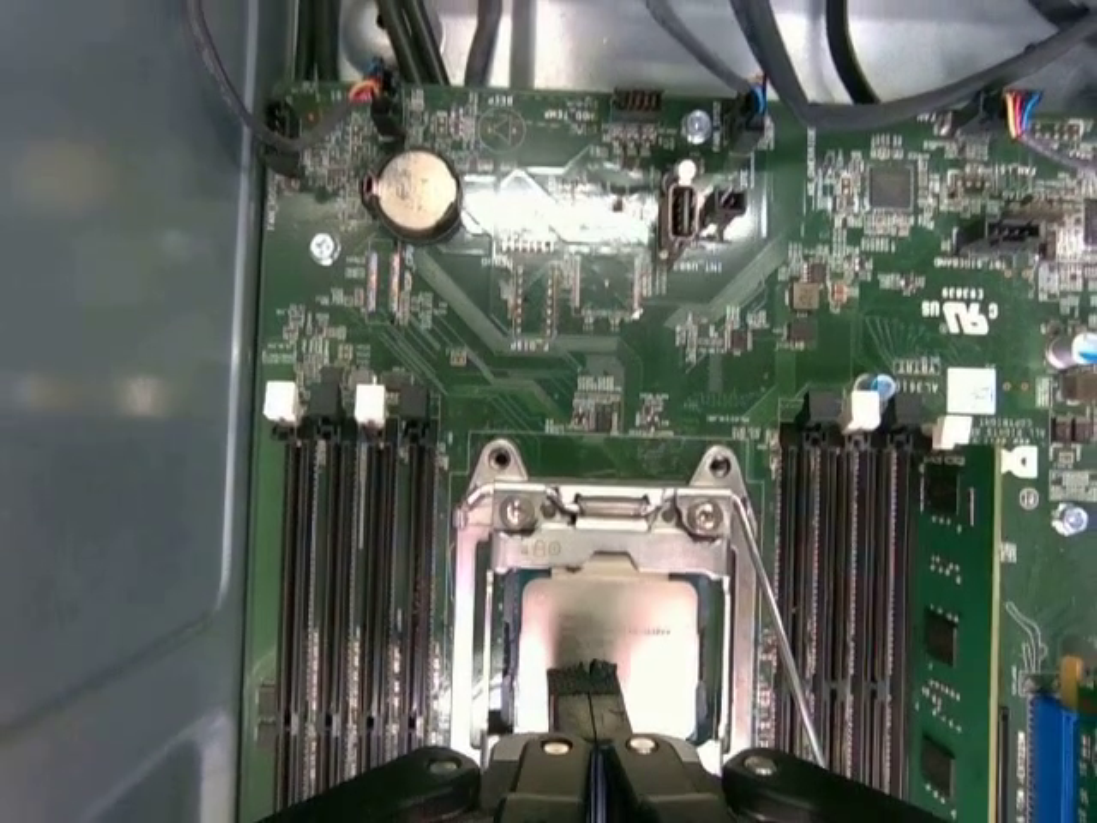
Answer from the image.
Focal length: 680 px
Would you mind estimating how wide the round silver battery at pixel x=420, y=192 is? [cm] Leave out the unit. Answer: 2.3
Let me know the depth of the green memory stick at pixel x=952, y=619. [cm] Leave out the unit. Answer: 15.3
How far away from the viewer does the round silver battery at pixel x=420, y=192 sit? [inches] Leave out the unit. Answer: 6.6
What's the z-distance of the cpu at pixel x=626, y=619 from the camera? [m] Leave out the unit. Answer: 0.164
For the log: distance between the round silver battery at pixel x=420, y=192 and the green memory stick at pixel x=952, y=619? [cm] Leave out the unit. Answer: 16.0
